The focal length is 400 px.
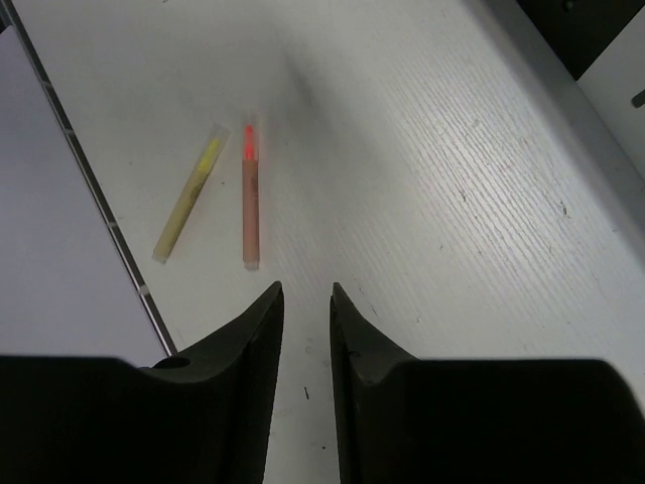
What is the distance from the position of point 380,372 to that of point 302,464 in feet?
0.845

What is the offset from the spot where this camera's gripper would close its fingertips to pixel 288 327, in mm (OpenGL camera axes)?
(-19, -42, -143)

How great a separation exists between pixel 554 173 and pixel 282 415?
25.1cm

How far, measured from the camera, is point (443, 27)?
0.267 meters

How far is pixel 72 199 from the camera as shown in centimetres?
34.3

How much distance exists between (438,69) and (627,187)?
0.458 feet

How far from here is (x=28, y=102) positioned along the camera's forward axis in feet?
1.167

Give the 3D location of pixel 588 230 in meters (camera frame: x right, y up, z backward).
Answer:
(0.165, 0.011, -0.244)

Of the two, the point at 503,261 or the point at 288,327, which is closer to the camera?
the point at 503,261

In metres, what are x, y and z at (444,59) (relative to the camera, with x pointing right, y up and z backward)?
(0.083, 0.128, -0.266)

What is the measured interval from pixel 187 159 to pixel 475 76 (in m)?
0.221

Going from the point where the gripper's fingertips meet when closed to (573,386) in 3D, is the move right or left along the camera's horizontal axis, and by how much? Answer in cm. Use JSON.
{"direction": "right", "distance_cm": 2.8}

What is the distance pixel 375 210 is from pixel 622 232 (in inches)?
6.00

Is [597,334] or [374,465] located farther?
[597,334]

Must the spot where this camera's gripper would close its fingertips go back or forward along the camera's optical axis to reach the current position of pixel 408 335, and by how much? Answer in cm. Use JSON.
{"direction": "forward", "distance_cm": 12.1}

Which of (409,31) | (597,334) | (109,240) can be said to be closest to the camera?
(597,334)

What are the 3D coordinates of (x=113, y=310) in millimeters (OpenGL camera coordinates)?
(-177, -52, -331)

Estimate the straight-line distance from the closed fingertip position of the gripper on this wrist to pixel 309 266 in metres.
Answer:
0.140

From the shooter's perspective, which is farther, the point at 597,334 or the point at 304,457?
the point at 304,457

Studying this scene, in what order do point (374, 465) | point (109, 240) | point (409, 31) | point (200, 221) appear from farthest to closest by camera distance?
point (109, 240), point (200, 221), point (409, 31), point (374, 465)

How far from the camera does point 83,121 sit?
0.342m

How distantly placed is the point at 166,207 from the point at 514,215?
10.22 inches

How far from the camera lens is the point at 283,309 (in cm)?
28.3

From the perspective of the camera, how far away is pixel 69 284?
0.343 m

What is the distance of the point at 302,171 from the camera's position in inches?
11.46

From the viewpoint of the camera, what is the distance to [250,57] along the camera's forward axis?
0.303 metres

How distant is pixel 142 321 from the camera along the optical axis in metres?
0.323
